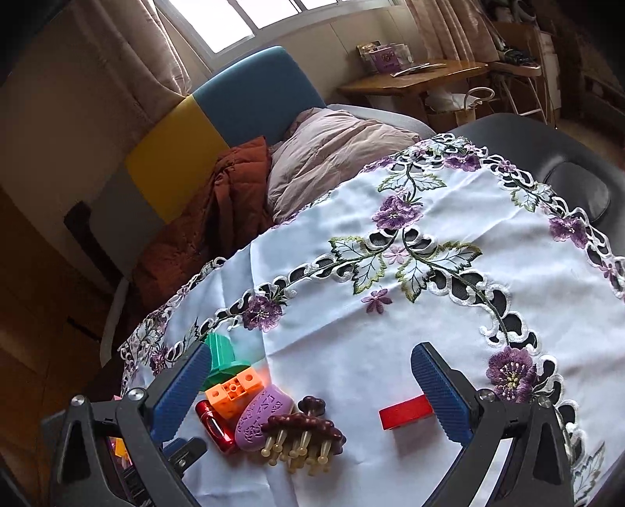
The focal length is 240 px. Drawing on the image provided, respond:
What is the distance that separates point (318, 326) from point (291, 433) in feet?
0.39

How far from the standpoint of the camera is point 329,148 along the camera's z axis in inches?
17.96

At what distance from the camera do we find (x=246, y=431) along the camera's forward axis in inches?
6.94

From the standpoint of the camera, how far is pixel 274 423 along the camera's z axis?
5.70 inches

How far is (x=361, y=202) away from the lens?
323mm

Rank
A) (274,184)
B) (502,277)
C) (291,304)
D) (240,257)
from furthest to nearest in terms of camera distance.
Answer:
(274,184) → (240,257) → (291,304) → (502,277)

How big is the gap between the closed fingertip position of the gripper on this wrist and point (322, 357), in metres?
0.10

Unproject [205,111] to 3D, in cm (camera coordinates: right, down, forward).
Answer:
(-36.6, -56.3, 63.6)

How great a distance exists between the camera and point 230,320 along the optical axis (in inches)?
12.15

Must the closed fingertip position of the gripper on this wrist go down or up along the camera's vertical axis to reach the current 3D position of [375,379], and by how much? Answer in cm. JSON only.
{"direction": "down", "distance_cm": 5.4}

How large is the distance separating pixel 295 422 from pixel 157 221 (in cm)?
91.9

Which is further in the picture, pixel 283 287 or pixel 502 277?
pixel 283 287

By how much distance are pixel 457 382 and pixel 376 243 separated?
215 mm

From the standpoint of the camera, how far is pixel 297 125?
0.68 m

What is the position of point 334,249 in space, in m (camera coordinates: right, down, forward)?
(0.029, -0.029, 0.294)

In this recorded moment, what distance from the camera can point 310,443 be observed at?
5.42 inches

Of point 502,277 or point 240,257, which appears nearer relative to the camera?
point 502,277

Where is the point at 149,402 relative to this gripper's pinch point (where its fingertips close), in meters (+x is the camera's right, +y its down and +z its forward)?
(-0.057, 0.008, -0.069)

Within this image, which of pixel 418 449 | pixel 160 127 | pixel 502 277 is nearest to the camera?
pixel 418 449

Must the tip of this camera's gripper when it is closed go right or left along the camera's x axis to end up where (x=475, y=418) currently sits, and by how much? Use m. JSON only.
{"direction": "right", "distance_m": 0.053}

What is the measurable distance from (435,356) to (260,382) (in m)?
0.18

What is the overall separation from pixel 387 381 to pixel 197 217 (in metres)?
0.63

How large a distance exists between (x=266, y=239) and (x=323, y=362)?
22.7 centimetres

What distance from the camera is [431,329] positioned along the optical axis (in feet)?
0.61

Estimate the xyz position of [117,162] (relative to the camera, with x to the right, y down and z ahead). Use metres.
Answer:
(-0.957, -0.547, 0.804)

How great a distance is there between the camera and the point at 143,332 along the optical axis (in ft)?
1.28

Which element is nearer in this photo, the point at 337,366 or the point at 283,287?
the point at 337,366
